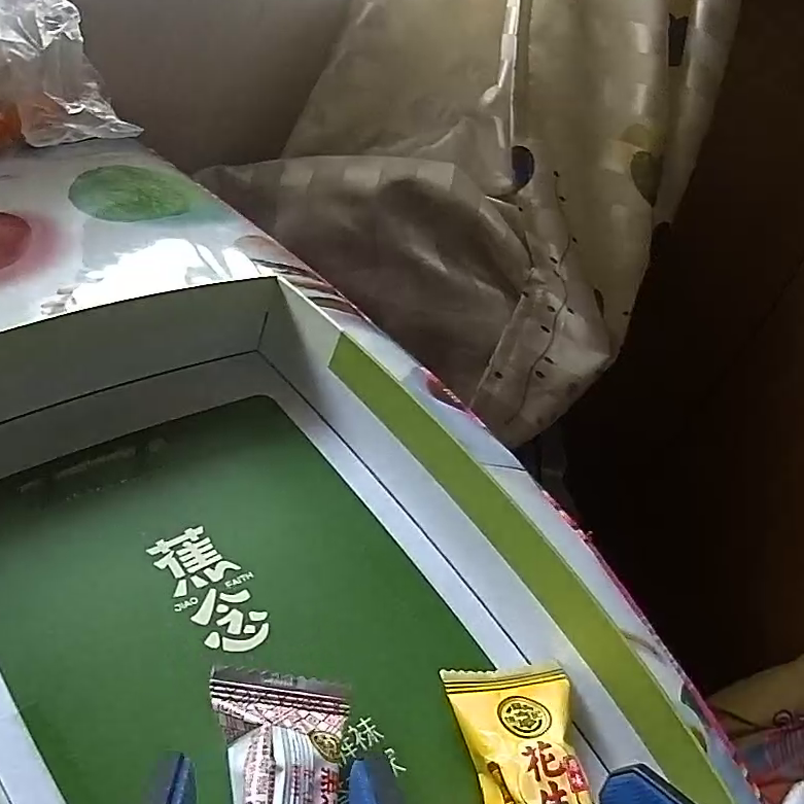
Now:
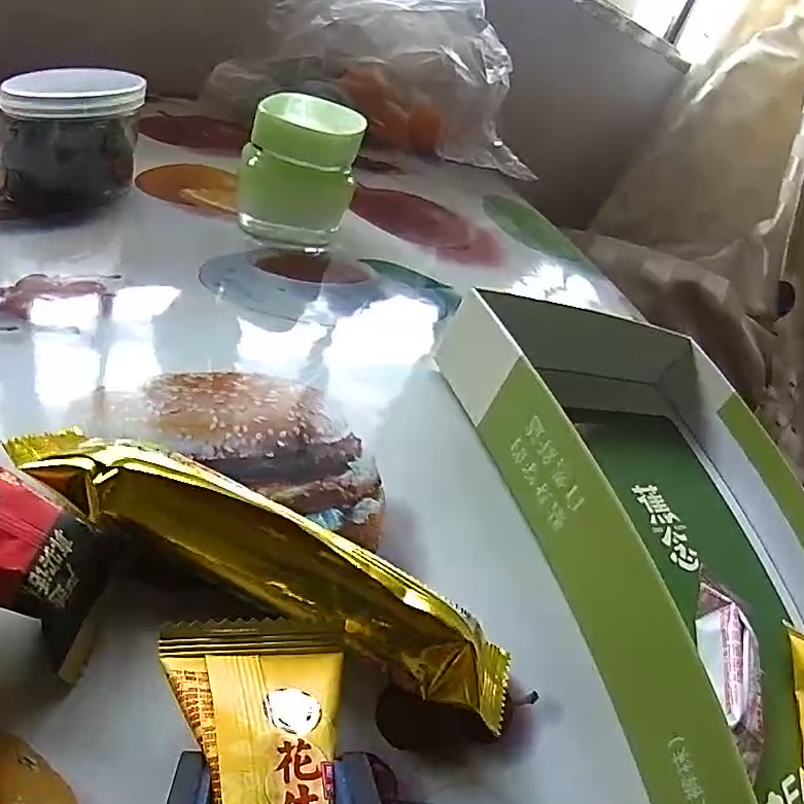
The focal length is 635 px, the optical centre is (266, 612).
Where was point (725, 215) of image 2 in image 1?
[445, 95]
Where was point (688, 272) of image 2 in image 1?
[399, 169]
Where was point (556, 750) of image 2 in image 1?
out of view
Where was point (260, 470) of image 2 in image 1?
out of view
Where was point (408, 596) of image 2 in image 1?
out of view
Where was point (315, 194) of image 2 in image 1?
out of view
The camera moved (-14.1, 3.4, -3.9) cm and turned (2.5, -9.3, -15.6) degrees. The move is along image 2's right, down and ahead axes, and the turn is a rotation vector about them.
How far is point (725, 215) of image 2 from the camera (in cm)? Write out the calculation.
Same point in image 1: (445, 95)
Lens distortion: too large to triangulate
Depth ~ 45.9 cm
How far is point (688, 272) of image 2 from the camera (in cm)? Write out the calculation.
Same point in image 1: (399, 169)
Lens distortion: too large to triangulate
Depth ~ 46.2 cm
